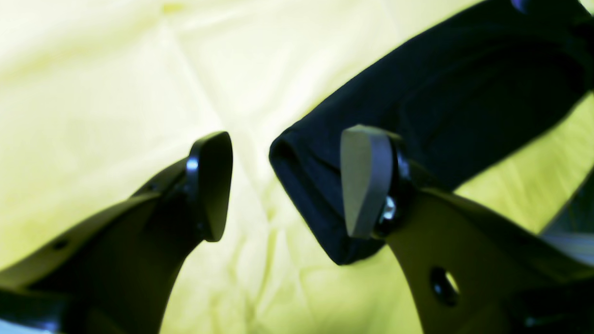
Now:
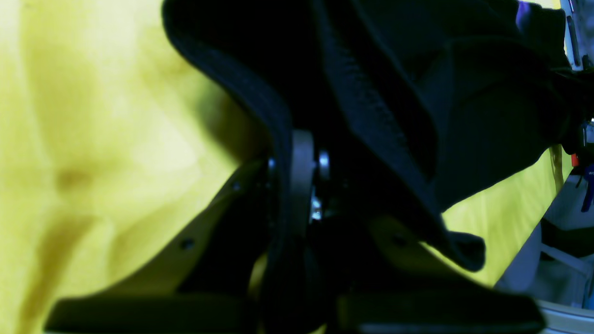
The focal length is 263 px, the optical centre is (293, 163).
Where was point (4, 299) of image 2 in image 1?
[258, 263]
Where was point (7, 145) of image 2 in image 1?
[246, 213]
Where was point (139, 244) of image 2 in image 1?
[291, 239]
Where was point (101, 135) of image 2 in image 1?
[269, 201]
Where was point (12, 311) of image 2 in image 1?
[260, 267]
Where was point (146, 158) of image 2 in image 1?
[285, 205]
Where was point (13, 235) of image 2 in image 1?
[255, 242]
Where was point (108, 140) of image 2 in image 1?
[272, 202]
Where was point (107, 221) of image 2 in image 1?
[279, 232]
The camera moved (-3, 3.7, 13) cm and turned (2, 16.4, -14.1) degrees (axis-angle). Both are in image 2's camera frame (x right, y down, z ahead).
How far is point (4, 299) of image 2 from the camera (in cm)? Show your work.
Match in image 1: (258, 263)
Lens distortion: too large to triangulate
Estimated depth ≈ 7.2 cm
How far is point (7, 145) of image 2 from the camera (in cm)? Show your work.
Match in image 1: (246, 213)
Lens distortion: too large to triangulate
Estimated depth ≈ 7.4 cm
